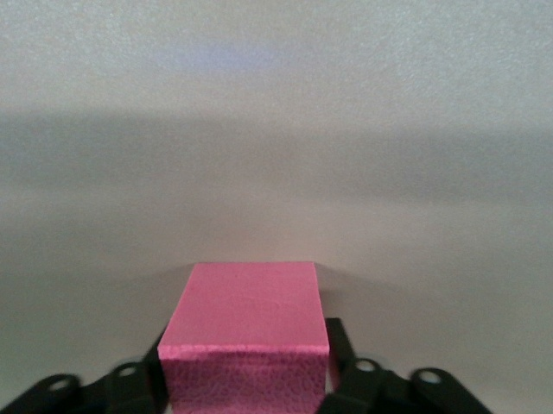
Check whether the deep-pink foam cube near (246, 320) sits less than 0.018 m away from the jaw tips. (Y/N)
N

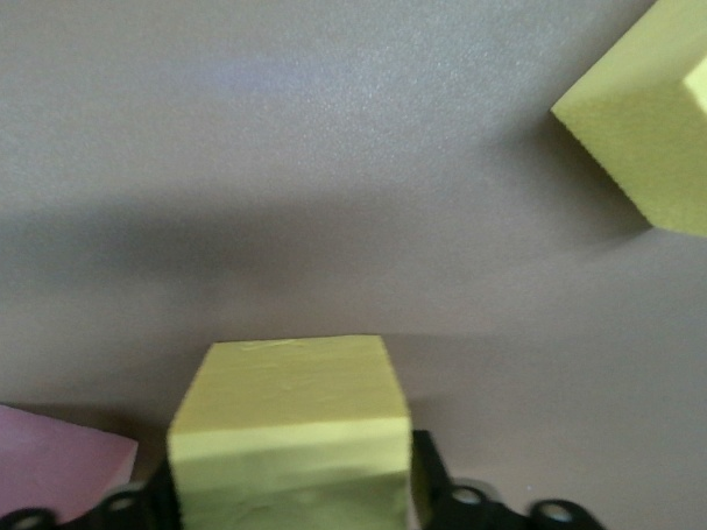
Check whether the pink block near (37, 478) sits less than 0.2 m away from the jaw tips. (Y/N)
Y

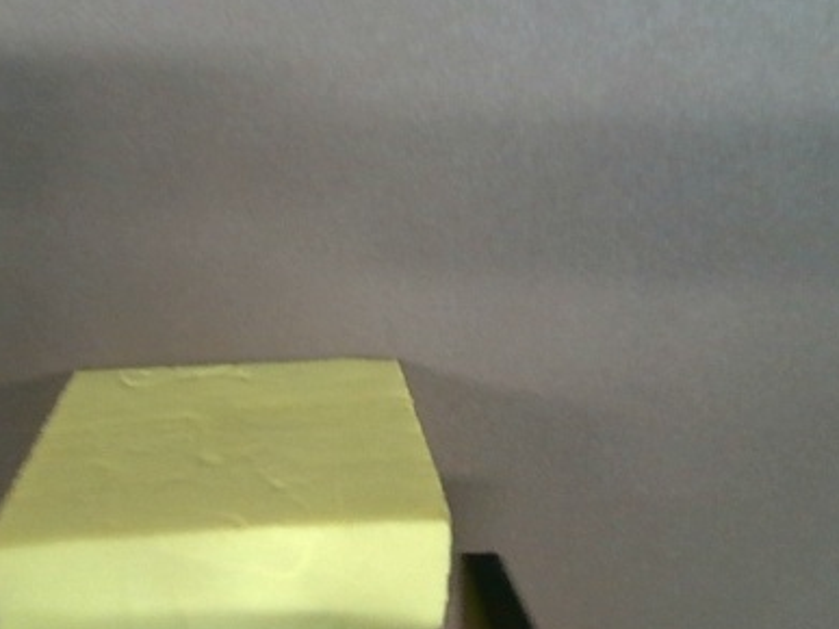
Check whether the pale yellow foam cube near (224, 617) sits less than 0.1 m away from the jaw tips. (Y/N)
Y

